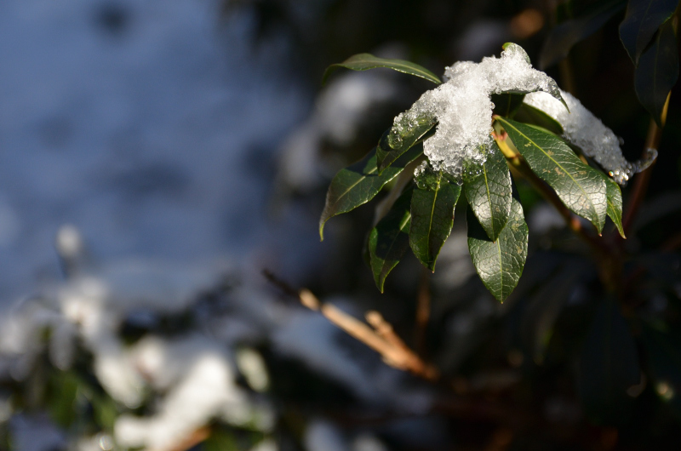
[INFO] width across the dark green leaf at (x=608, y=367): 3 centimetres
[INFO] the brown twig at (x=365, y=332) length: 11 centimetres
